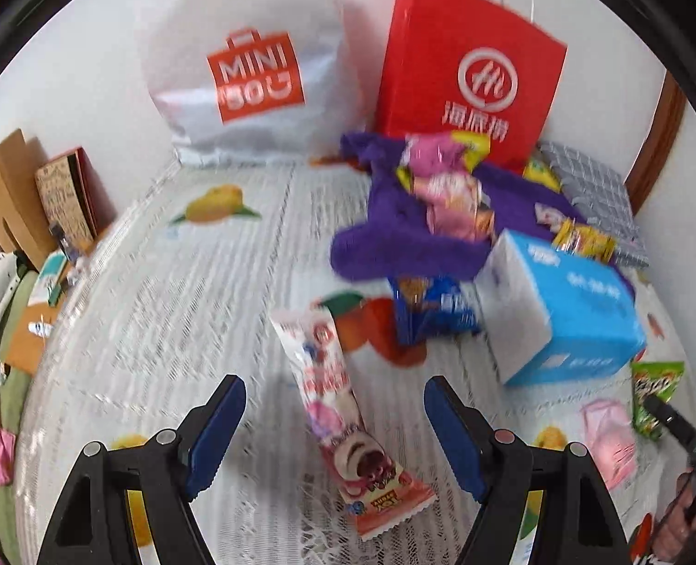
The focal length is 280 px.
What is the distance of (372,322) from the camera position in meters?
0.174

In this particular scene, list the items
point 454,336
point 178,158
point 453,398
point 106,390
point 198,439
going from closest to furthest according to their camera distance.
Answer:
point 198,439 → point 453,398 → point 106,390 → point 454,336 → point 178,158

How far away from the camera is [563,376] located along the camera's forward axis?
15.2cm

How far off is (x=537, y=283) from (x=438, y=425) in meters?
0.106

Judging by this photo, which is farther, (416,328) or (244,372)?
(416,328)

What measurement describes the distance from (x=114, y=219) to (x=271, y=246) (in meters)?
0.563

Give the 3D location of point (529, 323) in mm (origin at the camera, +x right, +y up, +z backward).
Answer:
(106, -21, -139)

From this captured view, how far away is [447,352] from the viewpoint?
16.7 centimetres

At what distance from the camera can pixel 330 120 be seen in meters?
0.279

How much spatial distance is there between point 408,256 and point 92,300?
0.239m

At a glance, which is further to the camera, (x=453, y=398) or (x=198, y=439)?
(x=453, y=398)

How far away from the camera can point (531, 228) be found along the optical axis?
301mm

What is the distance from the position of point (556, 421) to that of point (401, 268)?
0.159m

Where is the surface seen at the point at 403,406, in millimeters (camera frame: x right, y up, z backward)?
(30, -66, -140)

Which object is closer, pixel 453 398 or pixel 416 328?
pixel 453 398

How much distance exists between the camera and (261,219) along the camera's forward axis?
23.1 centimetres

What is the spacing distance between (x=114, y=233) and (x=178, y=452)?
24.5 centimetres

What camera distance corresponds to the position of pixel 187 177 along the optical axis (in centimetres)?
27.4

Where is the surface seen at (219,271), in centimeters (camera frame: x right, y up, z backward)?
(-9.0, 0.9, -18.5)

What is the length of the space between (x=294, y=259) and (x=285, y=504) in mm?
158

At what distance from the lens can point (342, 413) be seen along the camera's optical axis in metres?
0.112

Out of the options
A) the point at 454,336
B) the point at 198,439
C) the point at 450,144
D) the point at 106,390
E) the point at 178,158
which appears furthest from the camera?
the point at 178,158

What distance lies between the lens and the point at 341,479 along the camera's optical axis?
0.318 feet
